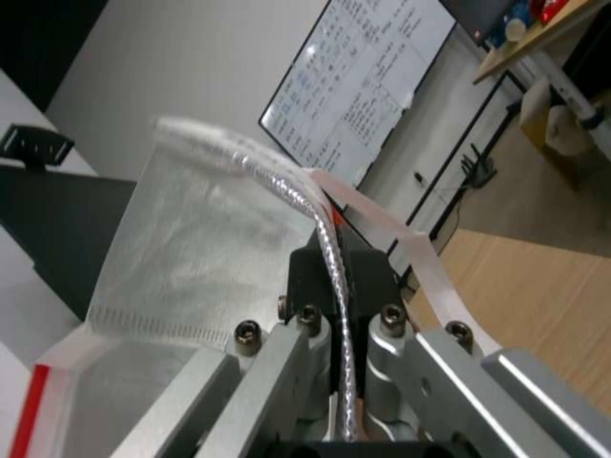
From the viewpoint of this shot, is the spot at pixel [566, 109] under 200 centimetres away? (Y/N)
Y
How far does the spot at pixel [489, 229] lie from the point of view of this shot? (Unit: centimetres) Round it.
209 centimetres
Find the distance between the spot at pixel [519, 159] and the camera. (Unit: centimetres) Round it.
225 centimetres
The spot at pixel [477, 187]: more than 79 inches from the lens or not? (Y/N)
Y
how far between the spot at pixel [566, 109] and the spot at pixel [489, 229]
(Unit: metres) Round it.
0.86 metres
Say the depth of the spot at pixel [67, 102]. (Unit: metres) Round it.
2.50 metres
